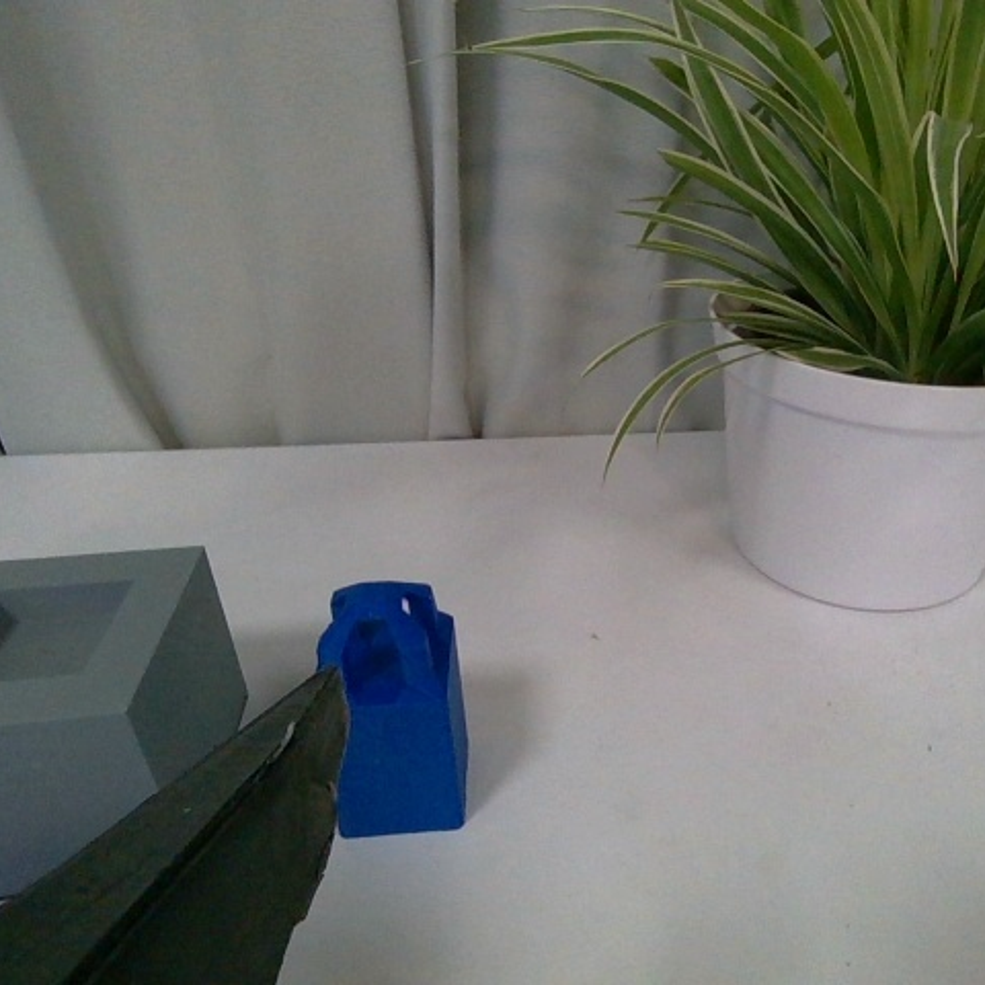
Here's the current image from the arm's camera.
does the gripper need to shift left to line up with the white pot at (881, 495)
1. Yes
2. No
2
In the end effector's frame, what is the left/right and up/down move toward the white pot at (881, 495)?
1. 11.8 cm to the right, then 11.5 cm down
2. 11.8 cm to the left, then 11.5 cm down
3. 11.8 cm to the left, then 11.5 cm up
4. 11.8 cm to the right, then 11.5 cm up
1
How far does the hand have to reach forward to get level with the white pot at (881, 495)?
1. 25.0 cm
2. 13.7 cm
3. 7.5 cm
1
